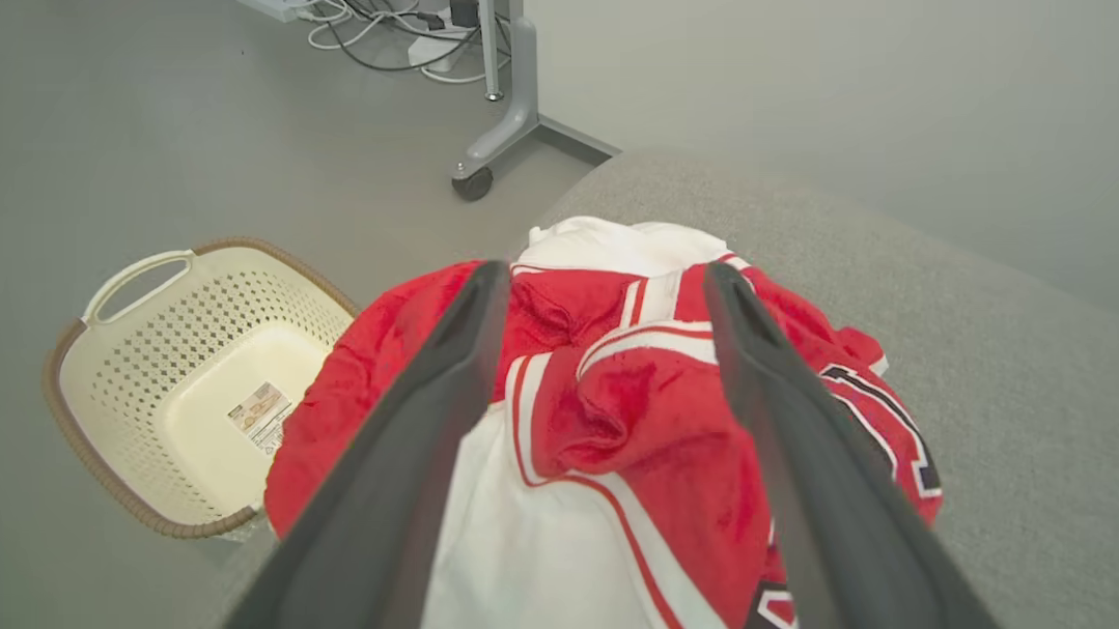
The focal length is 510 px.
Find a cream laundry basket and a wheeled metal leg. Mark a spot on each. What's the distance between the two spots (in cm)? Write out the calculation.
Cream laundry basket: pixel (80, 341), depth ≈ 47.0 cm
Wheeled metal leg: pixel (497, 135), depth ≈ 84.7 cm
Difference in the image plane ≈ 42.8 cm
Depth difference = 84.7 - 47.0 = 37.7 cm
Total distance = √(difference in the image plane² + depth difference²) = √(42.8² + 37.7²) = 57.0 cm
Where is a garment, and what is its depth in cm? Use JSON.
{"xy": [620, 404], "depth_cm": 15.9}
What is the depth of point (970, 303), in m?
0.338
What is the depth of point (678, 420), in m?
0.153
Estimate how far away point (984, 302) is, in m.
0.342
